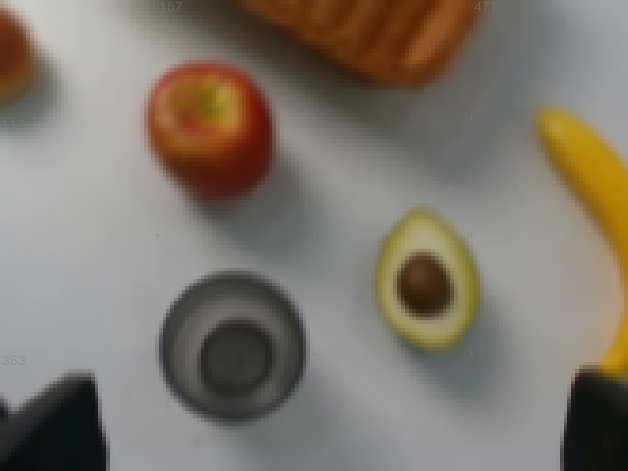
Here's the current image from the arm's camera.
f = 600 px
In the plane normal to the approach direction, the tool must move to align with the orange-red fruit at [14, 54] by 17.9 cm to the left and 3.4 cm up.
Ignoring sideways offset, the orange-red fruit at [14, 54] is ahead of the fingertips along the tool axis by 29.1 cm.
